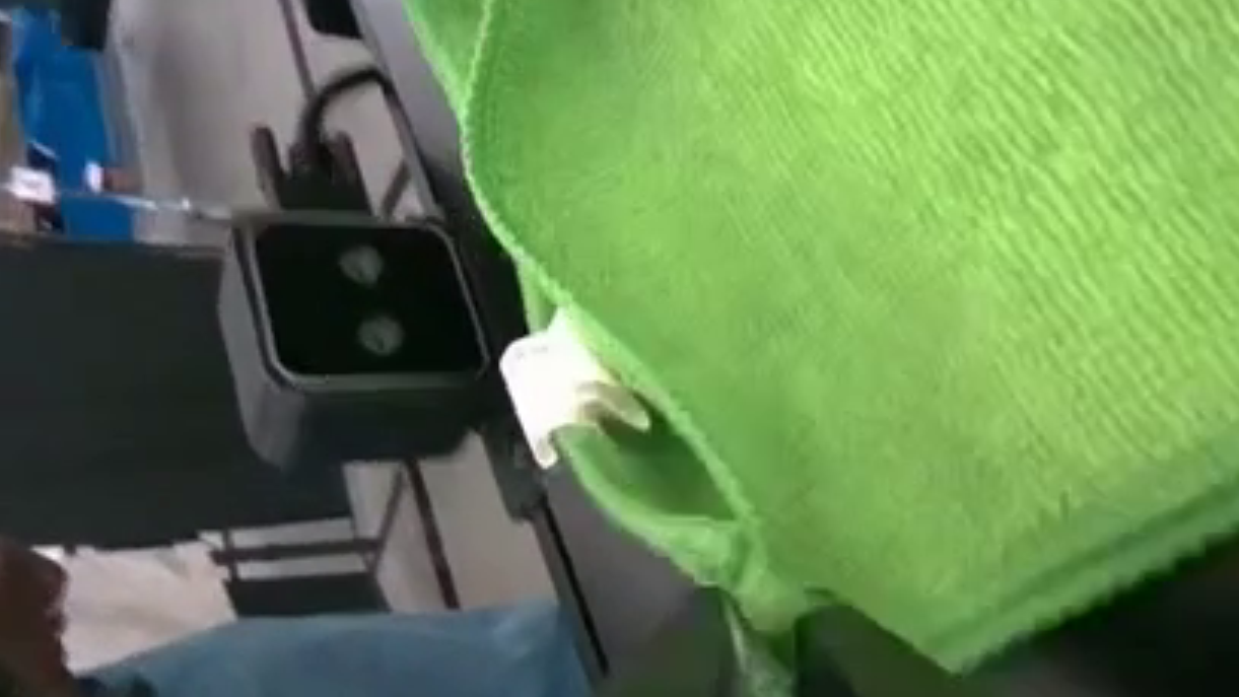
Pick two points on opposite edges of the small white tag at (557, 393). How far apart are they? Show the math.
Real size ≈ 1.4 cm
Edges: (519, 412), (607, 369)
Size in pixels = √((607 − 519)² + (412 − 369)²) = 98 px
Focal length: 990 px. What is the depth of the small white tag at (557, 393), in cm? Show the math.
Distance from the camera = focal length × real size ÷ size in pixels = 990 × 1.4 ÷ 98 = 14.1 cm
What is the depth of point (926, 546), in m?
0.12
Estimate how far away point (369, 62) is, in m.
0.25
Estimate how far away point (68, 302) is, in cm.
190.9
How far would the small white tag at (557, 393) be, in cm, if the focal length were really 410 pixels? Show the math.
Distance from the camera = focal length × real size ÷ size in pixels = 410 × 1.4 ÷ 98 = 5.9 cm
